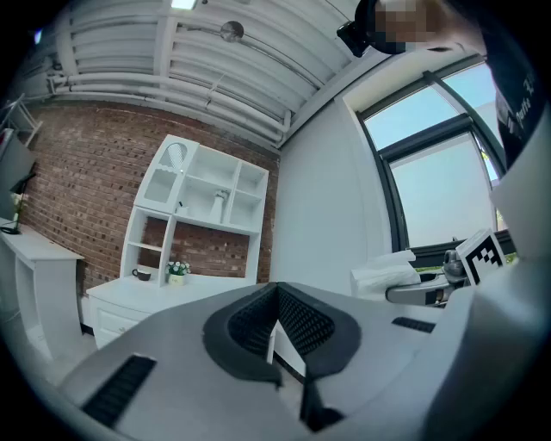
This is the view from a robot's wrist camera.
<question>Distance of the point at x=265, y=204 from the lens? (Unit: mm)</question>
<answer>1551</answer>
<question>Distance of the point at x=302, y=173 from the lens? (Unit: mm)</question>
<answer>1307</answer>
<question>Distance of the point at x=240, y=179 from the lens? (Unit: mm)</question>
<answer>1345</answer>
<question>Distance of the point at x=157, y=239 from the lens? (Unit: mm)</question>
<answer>875</answer>
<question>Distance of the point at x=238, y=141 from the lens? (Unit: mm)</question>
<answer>1503</answer>
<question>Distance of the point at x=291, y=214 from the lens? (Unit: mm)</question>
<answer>1320</answer>
